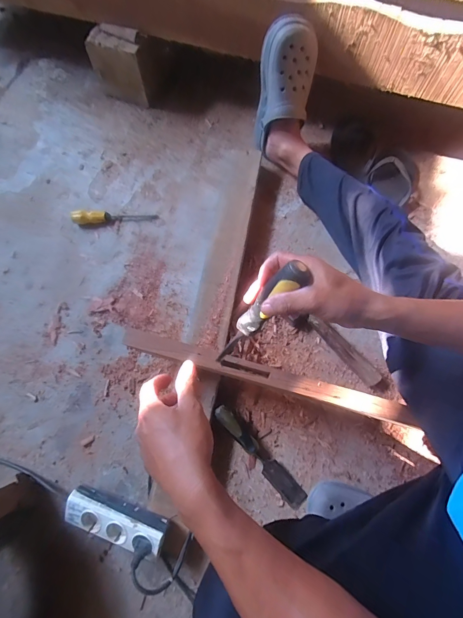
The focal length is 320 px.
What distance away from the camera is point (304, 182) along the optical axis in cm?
71.1

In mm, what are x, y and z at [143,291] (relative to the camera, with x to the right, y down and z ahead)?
(-202, -39, 731)

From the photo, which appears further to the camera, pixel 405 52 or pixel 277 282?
pixel 405 52

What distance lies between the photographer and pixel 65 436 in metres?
0.66

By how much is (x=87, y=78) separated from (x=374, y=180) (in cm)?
86.6

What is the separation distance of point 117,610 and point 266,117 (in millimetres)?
1023

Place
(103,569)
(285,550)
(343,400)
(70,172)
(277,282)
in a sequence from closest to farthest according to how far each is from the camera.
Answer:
1. (285,550)
2. (277,282)
3. (343,400)
4. (103,569)
5. (70,172)

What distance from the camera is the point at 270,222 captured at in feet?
2.56

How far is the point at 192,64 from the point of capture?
817mm

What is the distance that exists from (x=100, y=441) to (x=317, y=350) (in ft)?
1.62

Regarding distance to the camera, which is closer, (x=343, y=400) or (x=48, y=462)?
(x=343, y=400)

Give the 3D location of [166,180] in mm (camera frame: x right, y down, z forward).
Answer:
(-170, -333, 825)

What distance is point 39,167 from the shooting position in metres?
0.83

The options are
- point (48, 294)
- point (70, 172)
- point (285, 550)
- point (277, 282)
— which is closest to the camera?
point (285, 550)

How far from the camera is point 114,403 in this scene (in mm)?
672

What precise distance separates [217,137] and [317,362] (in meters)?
0.64

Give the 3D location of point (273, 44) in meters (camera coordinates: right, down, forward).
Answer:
(0.081, -0.504, 0.607)

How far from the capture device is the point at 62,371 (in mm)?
692

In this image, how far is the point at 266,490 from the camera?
620 millimetres

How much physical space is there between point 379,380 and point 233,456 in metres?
0.33

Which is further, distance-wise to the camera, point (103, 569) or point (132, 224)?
point (132, 224)

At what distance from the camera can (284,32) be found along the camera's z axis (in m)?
0.59

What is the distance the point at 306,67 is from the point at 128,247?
21.39 inches
